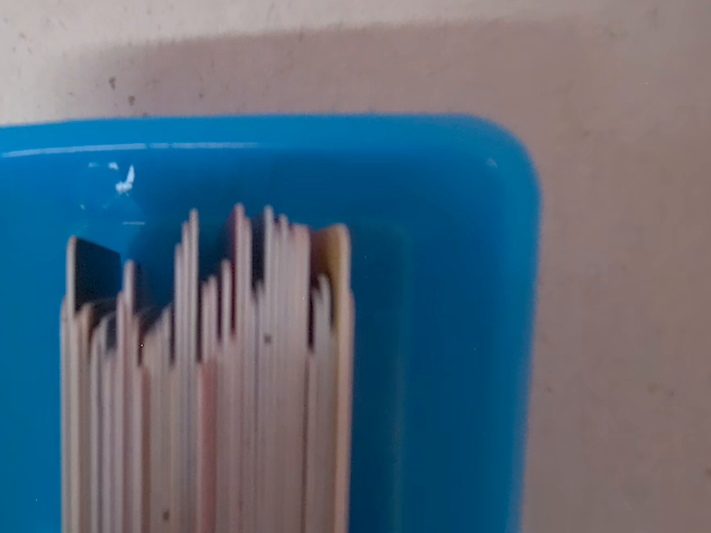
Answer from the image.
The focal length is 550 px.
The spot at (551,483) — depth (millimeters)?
Somewhere near 125 mm.

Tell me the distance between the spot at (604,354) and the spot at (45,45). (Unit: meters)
Somewhere around 0.137 m.

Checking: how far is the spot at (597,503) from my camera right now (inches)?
I'd estimate 4.9 in.

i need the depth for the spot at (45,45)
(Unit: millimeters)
Somewhere near 118 mm.

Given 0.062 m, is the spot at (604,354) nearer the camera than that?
No.

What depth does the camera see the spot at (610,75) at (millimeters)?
I'd say 127 mm.

